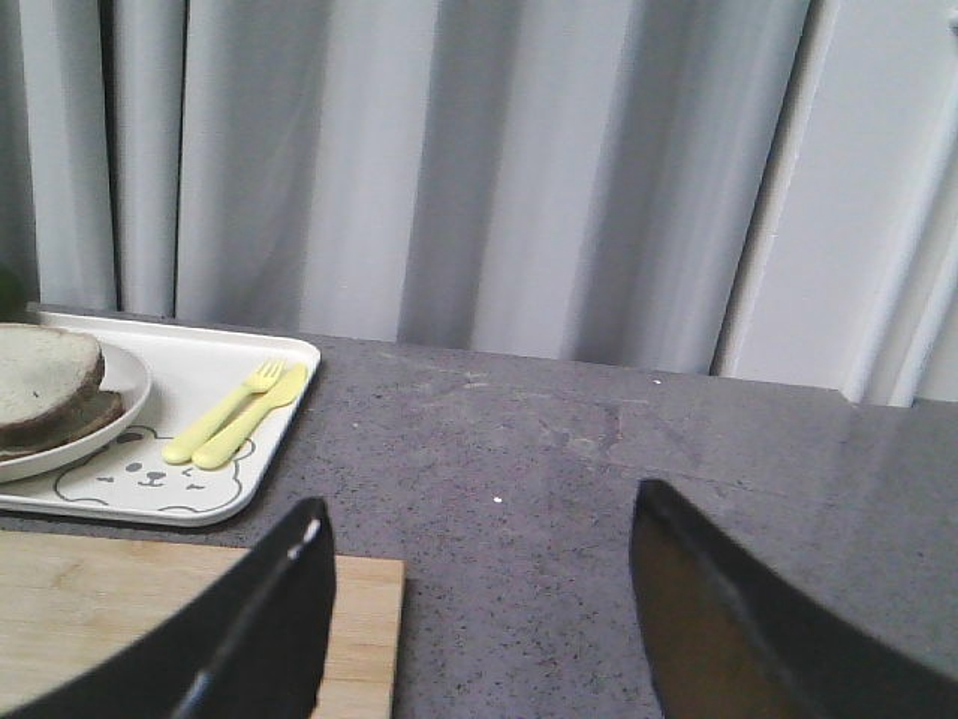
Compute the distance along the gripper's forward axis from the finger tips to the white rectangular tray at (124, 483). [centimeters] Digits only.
32.0

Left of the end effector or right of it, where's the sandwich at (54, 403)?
left

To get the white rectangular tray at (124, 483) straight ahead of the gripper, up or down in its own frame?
down

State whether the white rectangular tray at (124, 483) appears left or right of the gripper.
left

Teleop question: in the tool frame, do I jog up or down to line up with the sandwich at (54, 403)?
down

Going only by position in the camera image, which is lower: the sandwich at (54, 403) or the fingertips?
the fingertips

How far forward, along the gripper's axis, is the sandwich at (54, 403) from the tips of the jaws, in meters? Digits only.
0.330

